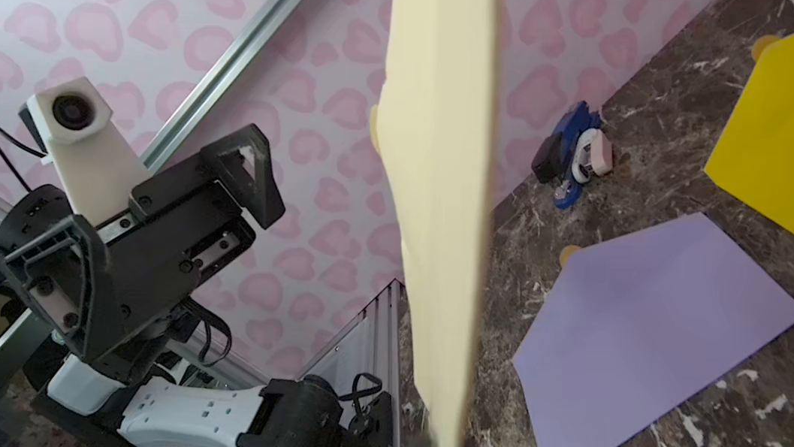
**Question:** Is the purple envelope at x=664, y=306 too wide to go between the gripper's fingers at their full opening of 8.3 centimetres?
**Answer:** Yes

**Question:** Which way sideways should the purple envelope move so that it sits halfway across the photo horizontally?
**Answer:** Left

